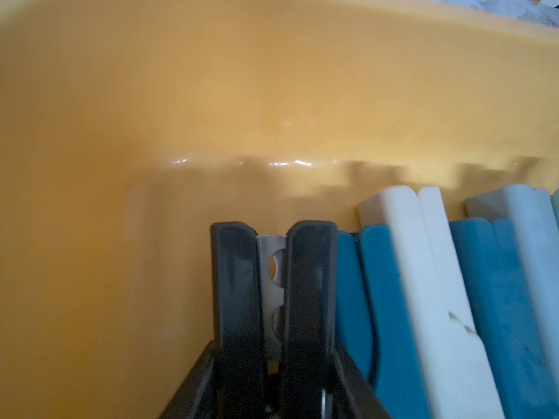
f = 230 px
the point at (401, 111) distance to camera (centimeters):
10
the point at (434, 35)/the point at (517, 355) farther from lens:
point at (517, 355)
the point at (298, 66) camera range (centimeters):
8
depth at the point at (185, 173) (centimeters):
11
depth reading for the point at (531, 283) (centimeters):
11
distance camera to the point at (524, 174) (centimeters):
16
real distance the point at (434, 35) to the point at (531, 283) (centimeters):
11
